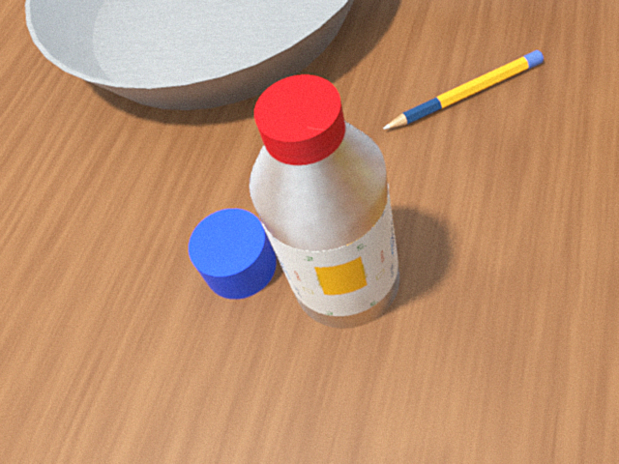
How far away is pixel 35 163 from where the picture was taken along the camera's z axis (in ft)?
1.330

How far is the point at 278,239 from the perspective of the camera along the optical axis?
0.249m

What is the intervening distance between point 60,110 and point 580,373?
355mm

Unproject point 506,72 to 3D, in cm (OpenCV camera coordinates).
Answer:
(11.4, -9.2, 36.6)

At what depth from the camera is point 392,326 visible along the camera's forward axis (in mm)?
304

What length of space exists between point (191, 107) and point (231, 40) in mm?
62

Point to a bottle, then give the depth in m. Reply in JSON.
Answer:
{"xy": [324, 203], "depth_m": 0.227}

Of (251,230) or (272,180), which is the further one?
(251,230)

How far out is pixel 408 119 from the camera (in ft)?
1.186

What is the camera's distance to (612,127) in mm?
341

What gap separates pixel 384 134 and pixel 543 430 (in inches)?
7.10

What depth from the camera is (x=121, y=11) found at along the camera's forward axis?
0.467m

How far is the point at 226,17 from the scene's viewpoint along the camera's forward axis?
17.35 inches

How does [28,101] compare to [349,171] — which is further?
[28,101]

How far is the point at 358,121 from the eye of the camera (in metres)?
0.375

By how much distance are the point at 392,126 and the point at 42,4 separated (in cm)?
25.7

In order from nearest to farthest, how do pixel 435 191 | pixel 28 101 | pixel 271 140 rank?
pixel 271 140 → pixel 435 191 → pixel 28 101

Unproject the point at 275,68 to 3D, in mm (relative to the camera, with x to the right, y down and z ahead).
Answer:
(-20, -96, 372)
